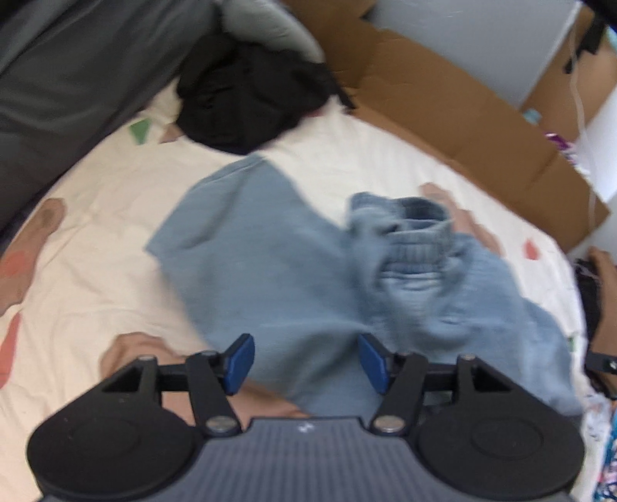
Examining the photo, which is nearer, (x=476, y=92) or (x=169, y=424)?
(x=169, y=424)

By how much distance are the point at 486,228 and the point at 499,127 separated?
27.8 cm

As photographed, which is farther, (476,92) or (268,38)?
(476,92)

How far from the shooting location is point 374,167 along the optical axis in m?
0.44

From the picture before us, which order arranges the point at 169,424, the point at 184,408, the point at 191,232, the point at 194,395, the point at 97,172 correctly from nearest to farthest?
the point at 169,424 → the point at 194,395 → the point at 184,408 → the point at 191,232 → the point at 97,172

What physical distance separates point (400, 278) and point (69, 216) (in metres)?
0.38

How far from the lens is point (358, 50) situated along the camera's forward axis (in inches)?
20.45

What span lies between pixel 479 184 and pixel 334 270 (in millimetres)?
538

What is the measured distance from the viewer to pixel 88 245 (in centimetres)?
24.4

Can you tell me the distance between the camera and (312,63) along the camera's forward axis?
39.4 cm

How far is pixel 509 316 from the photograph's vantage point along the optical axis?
23.5cm

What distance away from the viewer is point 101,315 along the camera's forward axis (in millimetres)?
215

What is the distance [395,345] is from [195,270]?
191mm

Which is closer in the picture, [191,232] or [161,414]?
[161,414]

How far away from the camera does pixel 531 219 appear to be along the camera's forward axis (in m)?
0.58

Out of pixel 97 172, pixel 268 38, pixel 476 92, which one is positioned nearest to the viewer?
pixel 97 172

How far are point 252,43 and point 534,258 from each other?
2.310ft

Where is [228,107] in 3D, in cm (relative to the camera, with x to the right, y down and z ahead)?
(-11.8, -24.2, 35.8)

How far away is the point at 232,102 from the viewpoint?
35.8cm

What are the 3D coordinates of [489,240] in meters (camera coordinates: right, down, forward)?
(0.331, -0.060, 0.447)

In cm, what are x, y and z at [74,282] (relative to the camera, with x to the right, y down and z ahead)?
(-24.1, 0.9, 22.2)

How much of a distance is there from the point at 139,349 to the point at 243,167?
23.7cm

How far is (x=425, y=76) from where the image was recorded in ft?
1.65
